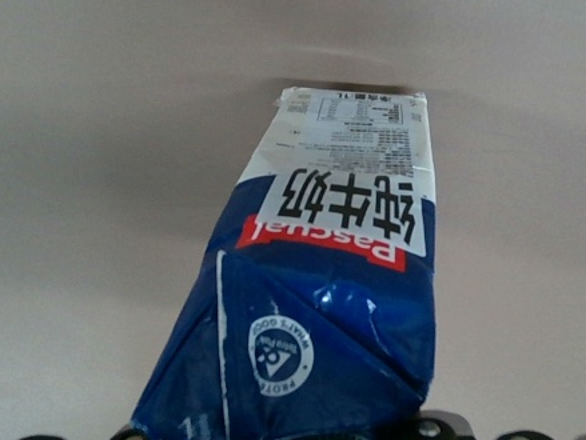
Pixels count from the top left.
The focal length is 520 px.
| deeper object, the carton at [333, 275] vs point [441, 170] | point [441, 170] |
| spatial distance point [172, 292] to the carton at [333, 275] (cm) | 27 |
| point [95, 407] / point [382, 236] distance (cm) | 40 |
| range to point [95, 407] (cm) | 46 |
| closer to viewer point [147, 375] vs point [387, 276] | point [387, 276] |
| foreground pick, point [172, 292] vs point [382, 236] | point [382, 236] |
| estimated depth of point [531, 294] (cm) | 34 |
